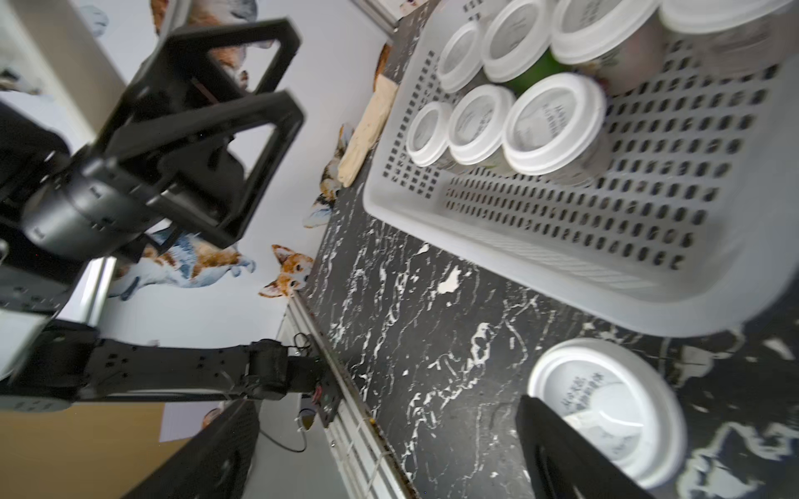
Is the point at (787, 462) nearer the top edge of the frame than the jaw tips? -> No.
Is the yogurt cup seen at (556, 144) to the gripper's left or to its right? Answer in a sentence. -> Measured against the claw, the yogurt cup seen at (556, 144) lies right.
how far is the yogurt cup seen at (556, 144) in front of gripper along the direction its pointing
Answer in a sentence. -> Projected onto the approach axis, the distance from the fingertips to the yogurt cup seen at (556, 144) comes to 15.4 centimeters.
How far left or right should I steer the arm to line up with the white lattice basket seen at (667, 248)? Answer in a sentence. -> Relative to the jaws, the side-to-side position of the white lattice basket seen at (667, 248) is 20.0 centimeters right.
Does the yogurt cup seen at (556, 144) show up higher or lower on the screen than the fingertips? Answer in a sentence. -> In the image, the yogurt cup seen at (556, 144) appears higher than the fingertips.
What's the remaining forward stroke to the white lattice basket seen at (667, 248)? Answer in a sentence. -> Moving straight along its axis, the tool tip reaches the level of the white lattice basket seen at (667, 248) after 12.0 centimeters.
